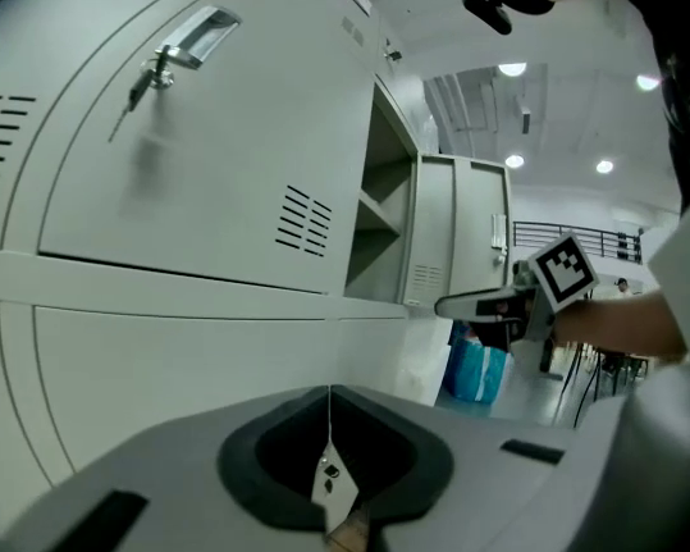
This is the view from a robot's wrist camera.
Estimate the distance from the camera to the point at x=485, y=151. 3828 mm.
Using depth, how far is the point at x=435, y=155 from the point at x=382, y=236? 277 mm.
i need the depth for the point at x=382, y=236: 564 mm.
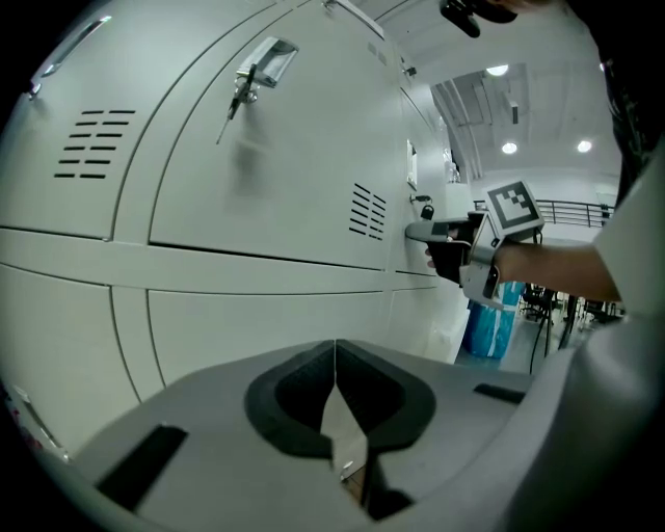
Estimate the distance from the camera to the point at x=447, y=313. 388 mm.
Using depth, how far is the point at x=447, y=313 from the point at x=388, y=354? 440 mm.
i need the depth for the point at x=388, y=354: 81 mm.
